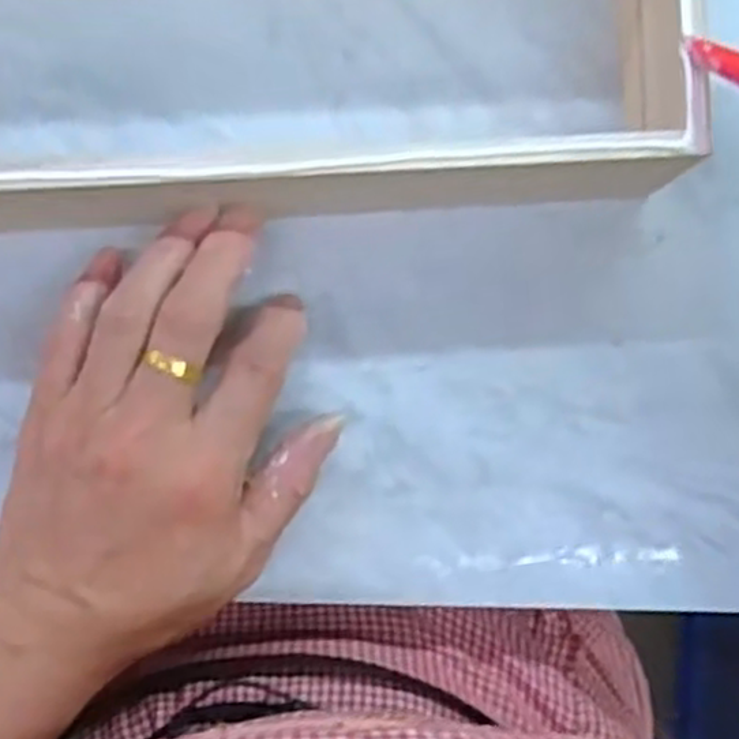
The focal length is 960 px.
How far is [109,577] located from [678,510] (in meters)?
0.22

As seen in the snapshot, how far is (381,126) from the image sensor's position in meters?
0.39

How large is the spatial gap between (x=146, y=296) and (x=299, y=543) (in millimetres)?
114

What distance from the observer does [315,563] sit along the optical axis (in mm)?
369

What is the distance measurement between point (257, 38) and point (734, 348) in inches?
8.79

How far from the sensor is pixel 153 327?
1.033 feet

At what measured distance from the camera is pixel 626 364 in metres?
0.39

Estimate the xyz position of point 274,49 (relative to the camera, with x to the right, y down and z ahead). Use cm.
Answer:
(-3.6, -12.0, 38.3)

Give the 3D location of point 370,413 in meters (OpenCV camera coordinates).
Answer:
(0.000, 0.018, 0.376)

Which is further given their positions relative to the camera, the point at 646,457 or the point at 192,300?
the point at 646,457

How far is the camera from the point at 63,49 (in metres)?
0.38

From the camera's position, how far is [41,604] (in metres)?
0.31

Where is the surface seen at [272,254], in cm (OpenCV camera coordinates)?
(-3.8, -4.4, 38.2)

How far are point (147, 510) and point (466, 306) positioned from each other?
15.1cm

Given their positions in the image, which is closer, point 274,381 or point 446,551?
point 274,381

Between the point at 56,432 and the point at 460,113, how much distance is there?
0.20 m

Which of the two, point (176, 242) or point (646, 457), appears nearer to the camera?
point (176, 242)

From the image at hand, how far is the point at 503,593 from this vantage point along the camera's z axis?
376mm

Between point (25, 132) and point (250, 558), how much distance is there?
0.588 ft

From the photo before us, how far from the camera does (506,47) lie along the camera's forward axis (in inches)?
15.54

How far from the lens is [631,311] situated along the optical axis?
0.39 meters
